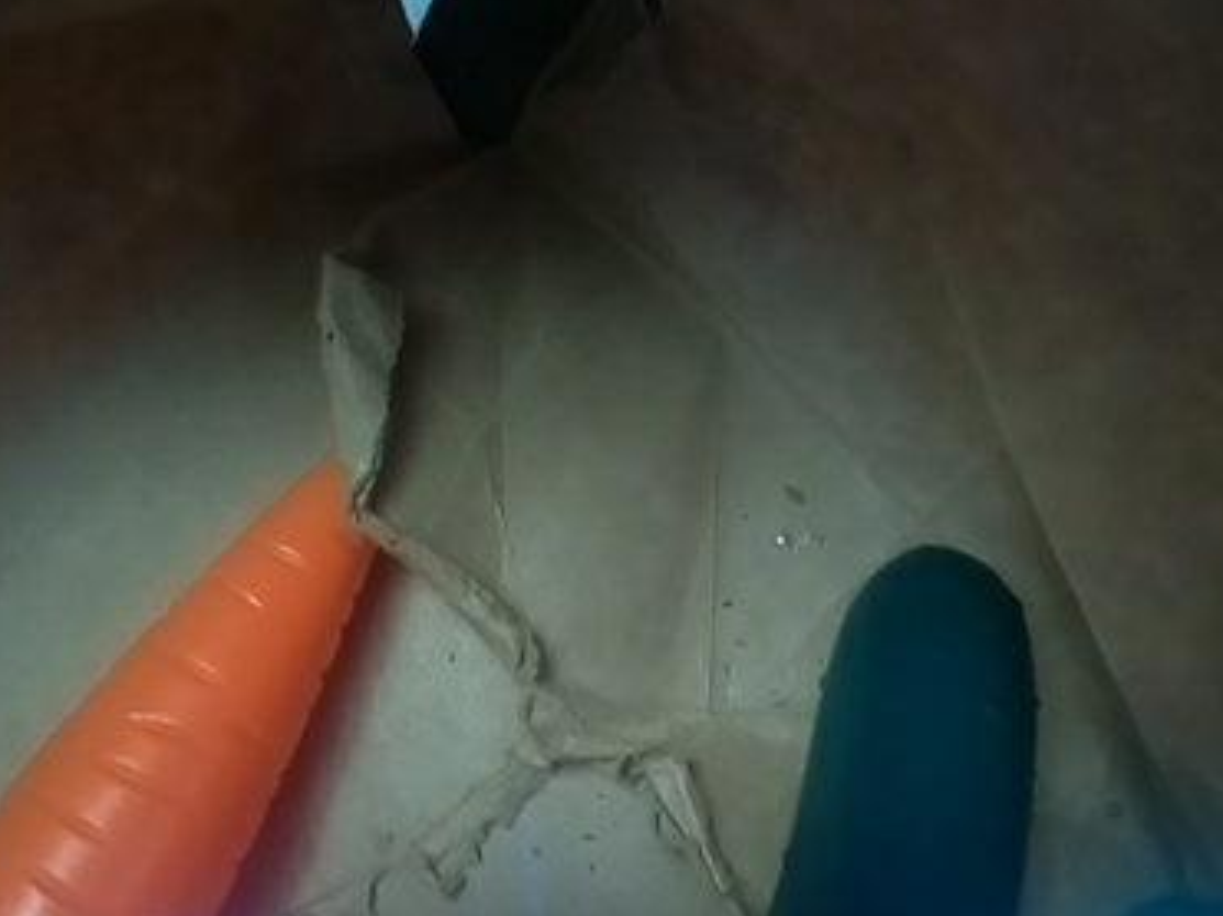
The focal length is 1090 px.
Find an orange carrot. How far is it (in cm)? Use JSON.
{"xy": [126, 822], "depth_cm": 11.2}
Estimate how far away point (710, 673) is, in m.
0.133
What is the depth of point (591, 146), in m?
0.132
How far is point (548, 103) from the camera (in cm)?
13.1
